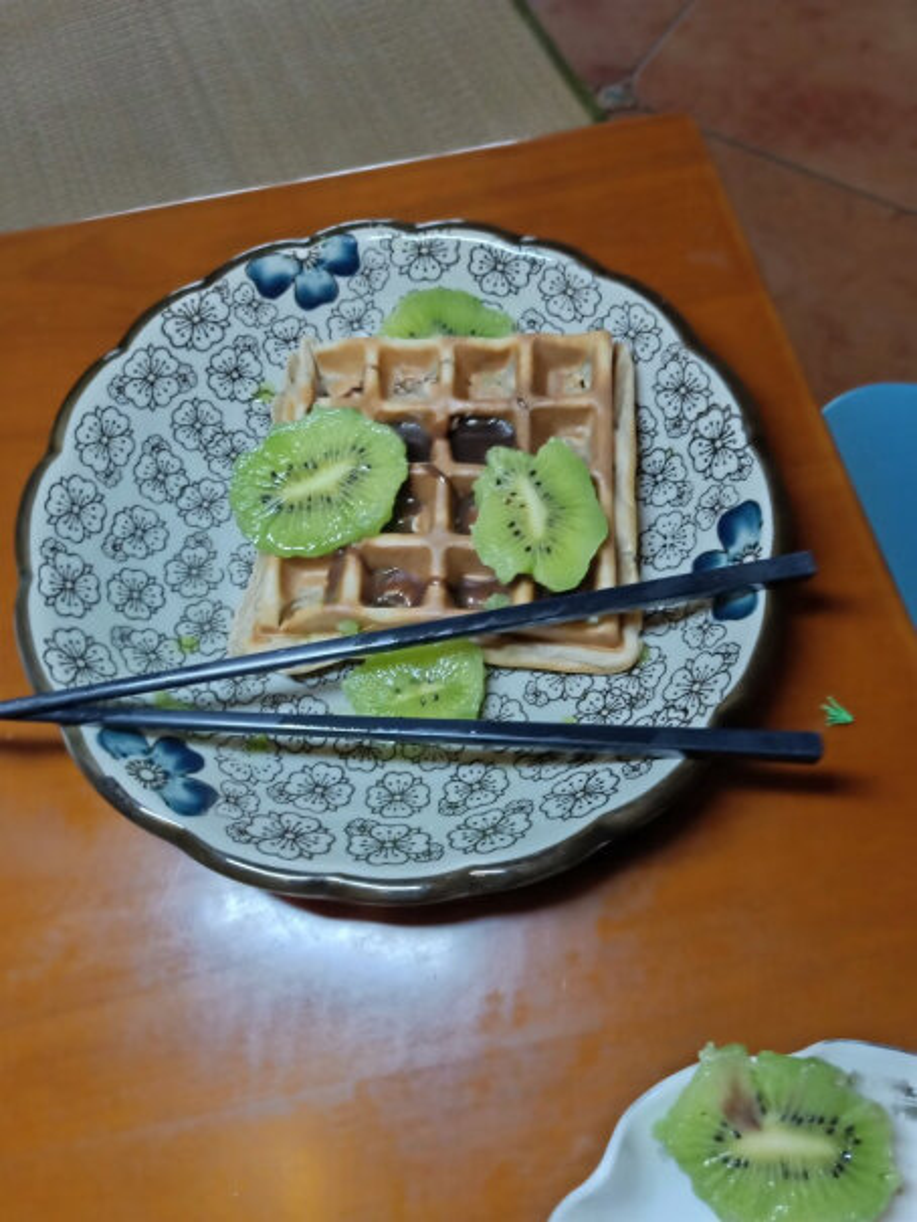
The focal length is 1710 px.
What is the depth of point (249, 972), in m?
0.457
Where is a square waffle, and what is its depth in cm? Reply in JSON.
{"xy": [441, 489], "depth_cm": 50.3}
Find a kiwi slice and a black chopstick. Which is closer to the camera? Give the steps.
Kiwi slice: pixel (318, 483), depth: about 50.4 cm
Black chopstick: pixel (471, 730), depth: about 45.0 cm
Depths: 45.0 < 50.4
Answer: black chopstick
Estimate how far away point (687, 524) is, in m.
0.502
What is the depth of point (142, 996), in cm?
45.6
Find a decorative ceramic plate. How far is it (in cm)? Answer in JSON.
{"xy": [188, 574], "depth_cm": 51.4}
